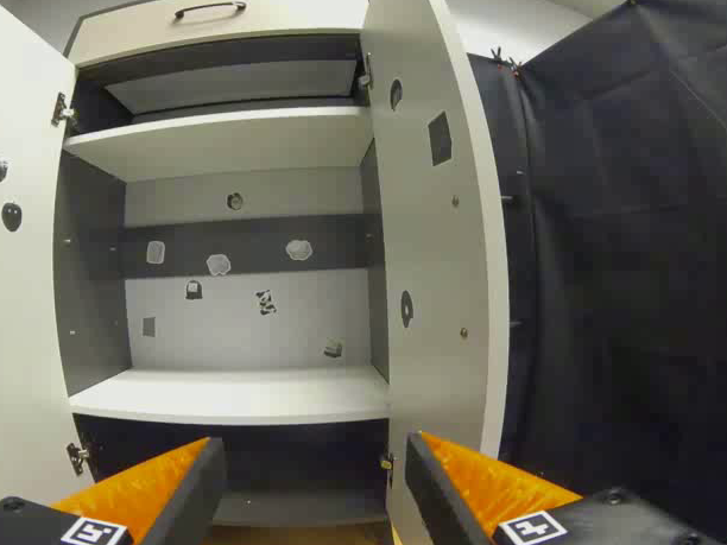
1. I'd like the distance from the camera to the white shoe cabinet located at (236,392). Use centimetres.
52.2 cm
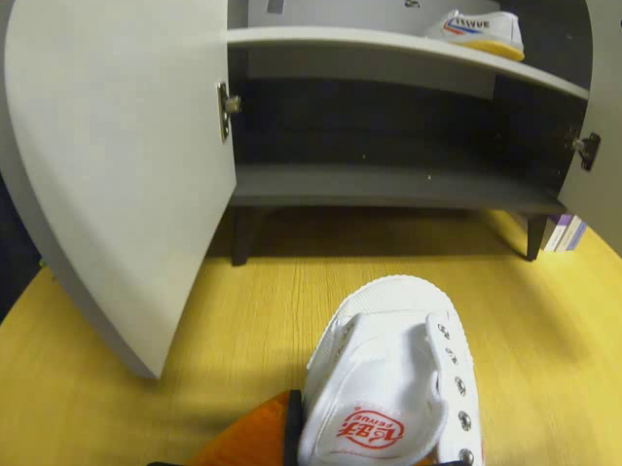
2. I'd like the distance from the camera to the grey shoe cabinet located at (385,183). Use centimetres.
35.1 cm
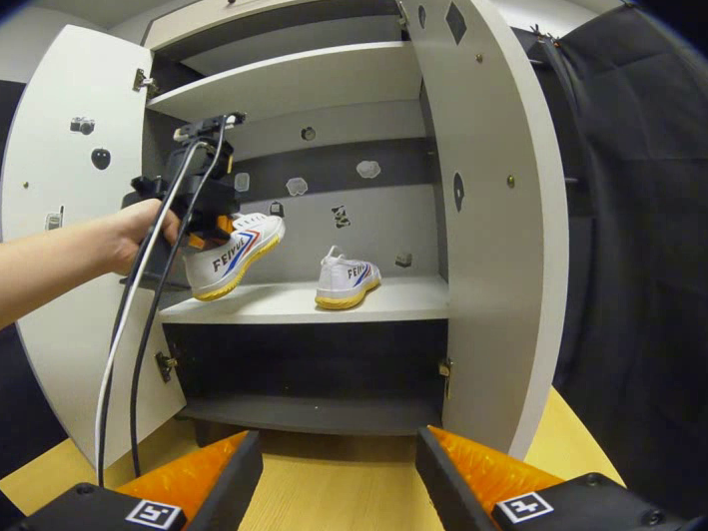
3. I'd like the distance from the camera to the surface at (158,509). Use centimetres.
5.1 cm
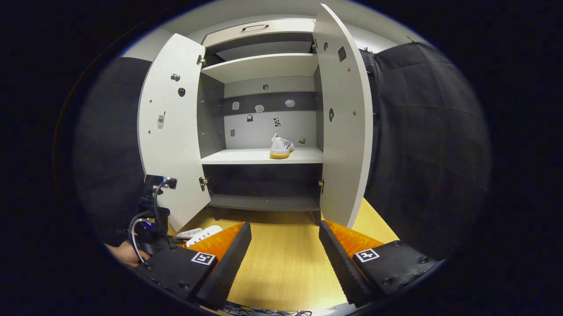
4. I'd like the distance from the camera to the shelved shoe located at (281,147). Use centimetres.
45.0 cm
